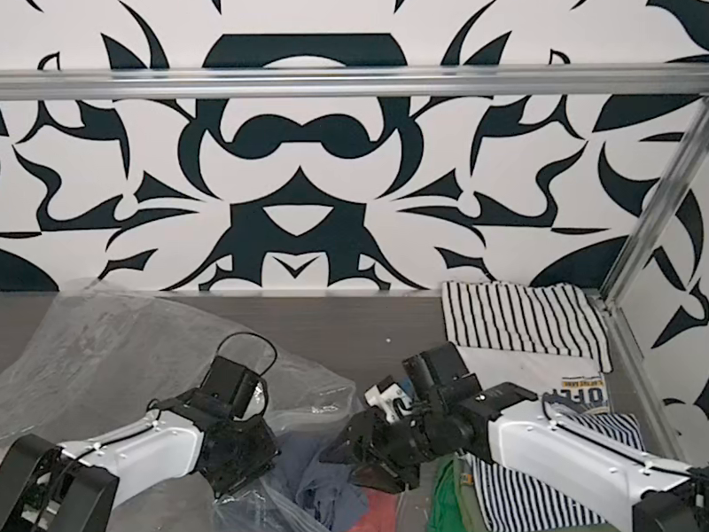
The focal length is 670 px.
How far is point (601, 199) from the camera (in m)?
1.128
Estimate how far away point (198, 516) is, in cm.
92.6
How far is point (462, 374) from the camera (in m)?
0.743
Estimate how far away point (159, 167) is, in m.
1.075
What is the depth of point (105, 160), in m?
1.056
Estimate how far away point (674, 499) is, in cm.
50.8
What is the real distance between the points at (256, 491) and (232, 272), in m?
0.480
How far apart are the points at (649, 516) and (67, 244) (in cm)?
98.6
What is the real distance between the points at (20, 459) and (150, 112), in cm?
64.5
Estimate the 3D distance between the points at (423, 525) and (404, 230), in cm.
51.4
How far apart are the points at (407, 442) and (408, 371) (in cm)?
8.2
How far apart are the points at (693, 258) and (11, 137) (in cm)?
107.2
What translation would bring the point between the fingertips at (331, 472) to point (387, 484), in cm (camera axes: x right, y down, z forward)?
6.3, 0.6, -5.7
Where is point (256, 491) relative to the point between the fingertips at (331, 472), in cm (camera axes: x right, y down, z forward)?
-9.7, 3.0, 2.6
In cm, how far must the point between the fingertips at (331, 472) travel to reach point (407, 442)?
13.2
